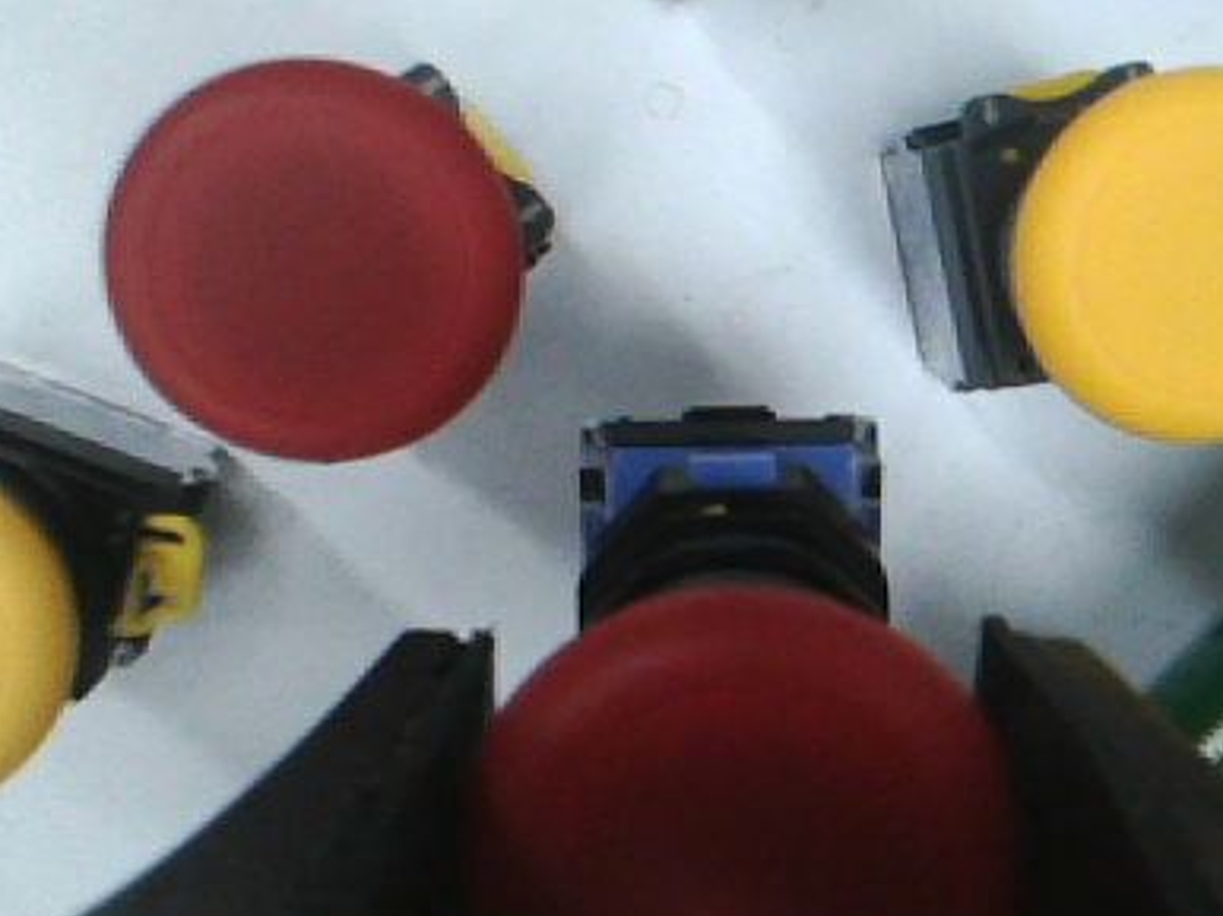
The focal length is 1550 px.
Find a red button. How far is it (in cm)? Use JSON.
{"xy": [308, 248], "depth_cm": 14.5}
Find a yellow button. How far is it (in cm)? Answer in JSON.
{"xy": [1202, 229], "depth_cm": 15.6}
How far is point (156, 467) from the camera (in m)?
0.196
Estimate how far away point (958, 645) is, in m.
0.239
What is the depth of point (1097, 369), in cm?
15.7
